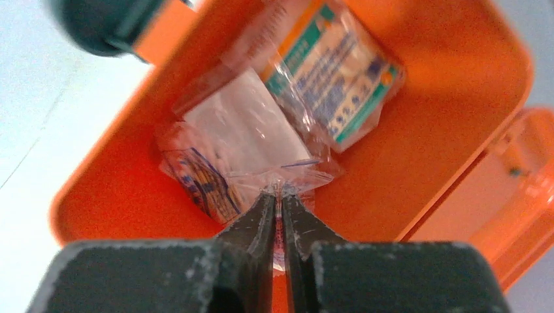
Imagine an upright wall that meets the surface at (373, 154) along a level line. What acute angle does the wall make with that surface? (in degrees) 9°
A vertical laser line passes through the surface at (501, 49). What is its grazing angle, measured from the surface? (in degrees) 9°
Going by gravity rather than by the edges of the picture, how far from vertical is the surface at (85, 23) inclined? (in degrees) 73°
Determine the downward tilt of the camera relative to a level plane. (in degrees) 71°
